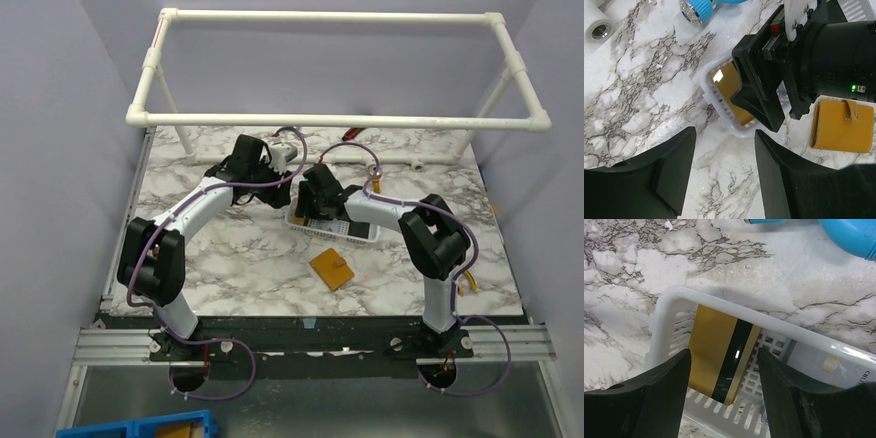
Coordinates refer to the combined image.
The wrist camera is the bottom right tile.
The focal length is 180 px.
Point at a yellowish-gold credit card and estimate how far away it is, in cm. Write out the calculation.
Location: (714, 351)
Endpoints: (688, 345), (745, 366)
Size in pixels = √((745 - 688)² + (366 - 345)²) = 61 px
True size ≈ 5.4 cm
Depth = focal length · true size / size in pixels = 180 · 5.4 / 61 = 15.9 cm
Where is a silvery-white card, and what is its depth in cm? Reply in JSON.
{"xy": [826, 360], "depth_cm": 12.5}
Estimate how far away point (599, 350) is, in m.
0.225
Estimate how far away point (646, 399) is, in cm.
6.9
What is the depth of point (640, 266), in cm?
17.3
